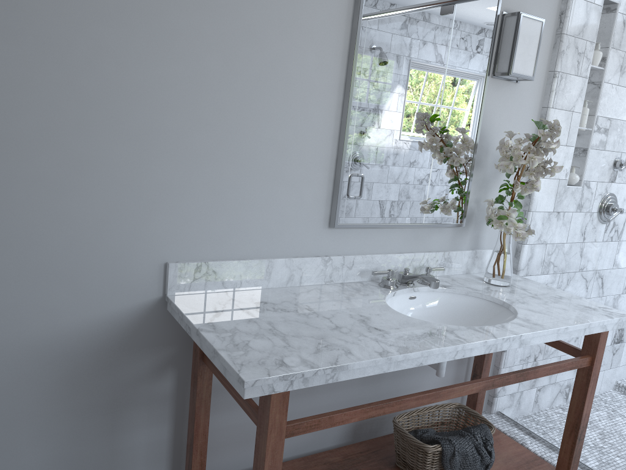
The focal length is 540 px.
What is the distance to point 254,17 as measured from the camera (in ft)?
5.65

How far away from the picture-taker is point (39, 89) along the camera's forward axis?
1464 millimetres

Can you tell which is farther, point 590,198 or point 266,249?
point 590,198

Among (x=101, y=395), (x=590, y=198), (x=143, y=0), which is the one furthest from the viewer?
(x=590, y=198)

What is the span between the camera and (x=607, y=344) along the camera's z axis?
478 centimetres

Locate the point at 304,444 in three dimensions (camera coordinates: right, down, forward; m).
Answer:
(-0.04, 0.86, 2.24)

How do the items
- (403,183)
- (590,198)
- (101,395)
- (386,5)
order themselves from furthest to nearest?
(590,198)
(403,183)
(386,5)
(101,395)

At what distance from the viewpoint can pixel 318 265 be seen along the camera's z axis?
205 centimetres

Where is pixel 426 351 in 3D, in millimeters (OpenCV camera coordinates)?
(323, 332, 1545)

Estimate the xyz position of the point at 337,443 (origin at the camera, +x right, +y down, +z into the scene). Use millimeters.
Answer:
(107, 899, 2335)

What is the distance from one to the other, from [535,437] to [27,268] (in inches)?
92.1

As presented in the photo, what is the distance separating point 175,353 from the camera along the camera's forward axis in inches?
72.7

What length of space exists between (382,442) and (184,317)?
3.91 ft

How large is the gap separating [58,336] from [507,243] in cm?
176

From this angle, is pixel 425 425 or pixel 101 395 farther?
pixel 425 425

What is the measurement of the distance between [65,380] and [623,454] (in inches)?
159

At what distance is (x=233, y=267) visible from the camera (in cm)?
186

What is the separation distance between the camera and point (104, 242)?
1.64m

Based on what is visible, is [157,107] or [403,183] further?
[403,183]

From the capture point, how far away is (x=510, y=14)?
223cm

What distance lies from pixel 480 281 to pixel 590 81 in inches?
165

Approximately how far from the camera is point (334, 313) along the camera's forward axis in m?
1.77

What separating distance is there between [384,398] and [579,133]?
4.16m
